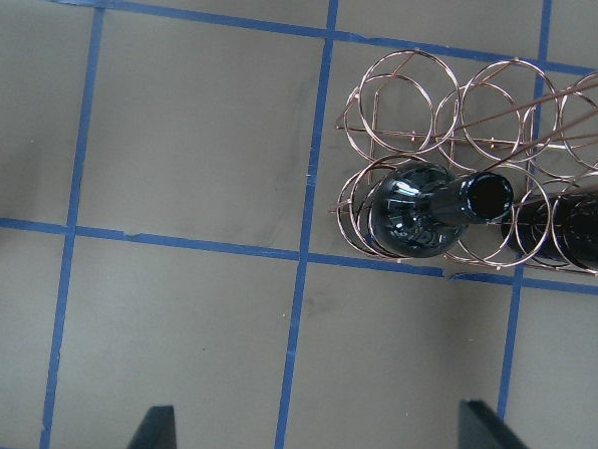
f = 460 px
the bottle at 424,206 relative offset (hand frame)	Right by 8.6 cm, up by 6.8 cm and forward by 16.0 cm
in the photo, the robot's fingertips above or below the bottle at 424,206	Below
